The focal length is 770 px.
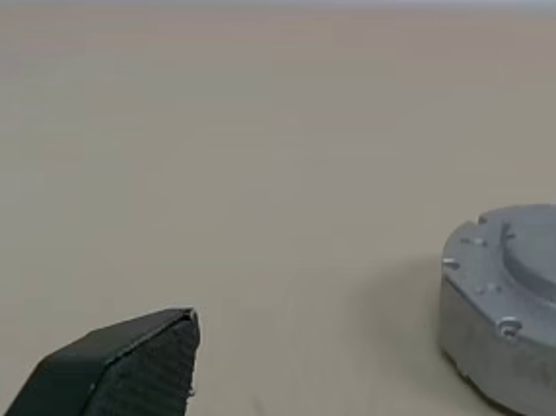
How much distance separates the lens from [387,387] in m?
0.218

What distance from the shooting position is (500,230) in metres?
0.226

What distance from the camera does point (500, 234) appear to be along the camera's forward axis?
22.4 cm

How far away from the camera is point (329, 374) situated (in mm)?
225

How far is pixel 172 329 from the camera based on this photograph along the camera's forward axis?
0.310 feet

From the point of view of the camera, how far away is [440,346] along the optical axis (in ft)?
0.770

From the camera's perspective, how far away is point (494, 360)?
0.196m

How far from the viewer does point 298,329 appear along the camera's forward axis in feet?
0.807
